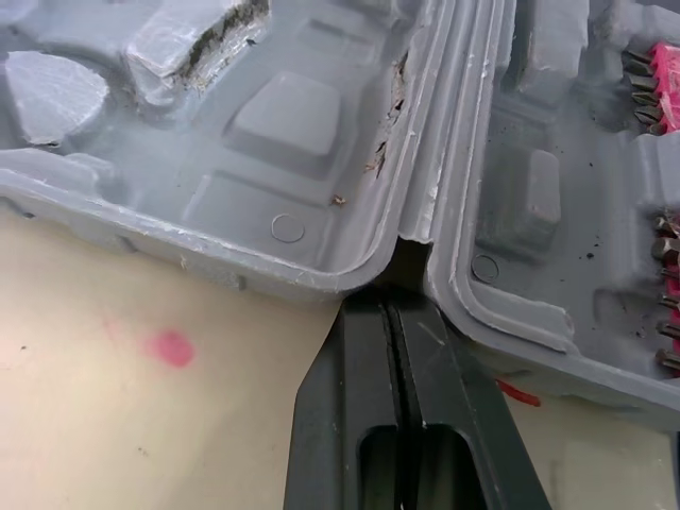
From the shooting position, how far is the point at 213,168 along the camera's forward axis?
0.11 metres

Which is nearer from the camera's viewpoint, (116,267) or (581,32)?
(116,267)

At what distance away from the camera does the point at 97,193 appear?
7.8 cm

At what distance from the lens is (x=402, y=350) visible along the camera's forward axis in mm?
69

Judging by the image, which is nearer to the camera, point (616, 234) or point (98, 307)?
point (98, 307)

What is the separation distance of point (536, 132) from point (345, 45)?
0.07 m

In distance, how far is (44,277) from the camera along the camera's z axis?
3.68 inches

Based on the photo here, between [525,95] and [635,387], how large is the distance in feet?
0.31

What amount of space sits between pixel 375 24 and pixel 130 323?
0.12m

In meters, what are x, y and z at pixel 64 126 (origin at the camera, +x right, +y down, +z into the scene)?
(-0.063, -0.029, 0.093)

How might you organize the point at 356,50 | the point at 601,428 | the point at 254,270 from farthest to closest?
the point at 356,50 → the point at 601,428 → the point at 254,270

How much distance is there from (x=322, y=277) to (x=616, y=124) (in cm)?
12.8

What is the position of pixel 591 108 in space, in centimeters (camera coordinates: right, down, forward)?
(8.7, -5.2, 14.5)

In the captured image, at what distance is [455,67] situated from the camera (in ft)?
0.37

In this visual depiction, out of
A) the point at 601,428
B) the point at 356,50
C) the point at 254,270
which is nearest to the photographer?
the point at 254,270

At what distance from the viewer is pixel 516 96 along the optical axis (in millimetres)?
137

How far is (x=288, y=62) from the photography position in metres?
0.13

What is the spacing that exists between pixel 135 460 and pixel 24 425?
0.074 ft

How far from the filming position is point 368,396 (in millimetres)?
61

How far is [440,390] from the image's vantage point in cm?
6.1

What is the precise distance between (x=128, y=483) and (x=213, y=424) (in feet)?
0.06

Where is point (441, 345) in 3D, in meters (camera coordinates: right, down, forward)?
(0.016, 0.015, 0.069)
